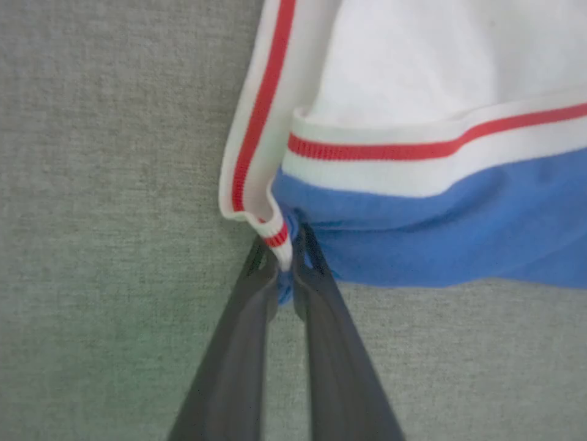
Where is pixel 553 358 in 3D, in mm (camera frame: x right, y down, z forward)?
(114, 60, 133)

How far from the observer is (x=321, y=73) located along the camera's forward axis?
3.54 inches

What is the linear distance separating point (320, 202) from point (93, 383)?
3.76 inches

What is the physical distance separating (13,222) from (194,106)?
0.064 metres

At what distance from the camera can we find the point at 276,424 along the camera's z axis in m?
0.112

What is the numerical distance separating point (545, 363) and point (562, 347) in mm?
10

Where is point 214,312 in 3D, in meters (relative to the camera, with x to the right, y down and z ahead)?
(-0.026, 0.030, 0.098)

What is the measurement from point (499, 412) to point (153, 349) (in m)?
0.148

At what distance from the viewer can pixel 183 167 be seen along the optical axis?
0.088 metres

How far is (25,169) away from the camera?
0.080 m

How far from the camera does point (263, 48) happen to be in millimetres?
87

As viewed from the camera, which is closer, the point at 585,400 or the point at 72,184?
the point at 72,184

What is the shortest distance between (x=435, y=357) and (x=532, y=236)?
5.8cm

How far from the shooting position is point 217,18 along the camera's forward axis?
0.279ft

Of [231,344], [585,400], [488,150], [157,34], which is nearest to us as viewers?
[231,344]

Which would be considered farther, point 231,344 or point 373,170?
point 373,170

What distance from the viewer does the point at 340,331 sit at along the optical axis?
0.215ft

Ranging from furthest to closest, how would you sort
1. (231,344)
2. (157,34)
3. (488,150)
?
(488,150) → (157,34) → (231,344)

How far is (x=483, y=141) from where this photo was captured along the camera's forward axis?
0.106m

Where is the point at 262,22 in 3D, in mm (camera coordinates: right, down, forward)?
(-9, -59, 86)

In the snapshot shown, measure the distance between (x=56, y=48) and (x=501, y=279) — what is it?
6.73 inches

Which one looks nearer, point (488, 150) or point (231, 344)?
point (231, 344)

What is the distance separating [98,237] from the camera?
8.7cm
